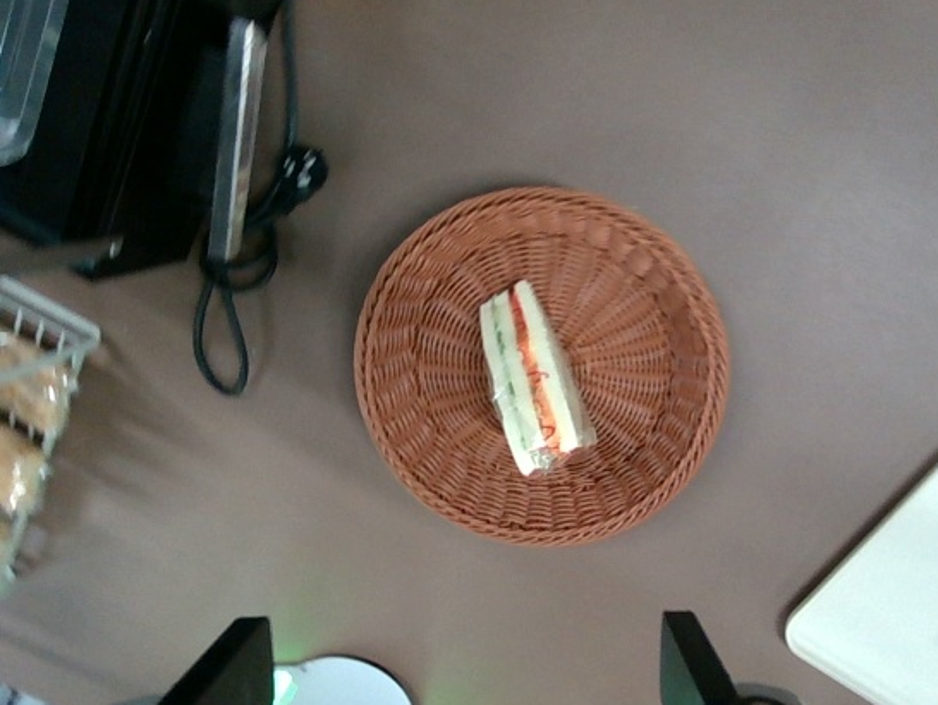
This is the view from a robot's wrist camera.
### tcp to the basket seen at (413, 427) along the approach axis, how far
In cm, please. Just the number.
41.1

### tcp to the sandwich along the approach axis, how far
In cm, please. Just the number.
33.1

### need the TCP aimed at the sandwich, camera frame up or down?
up

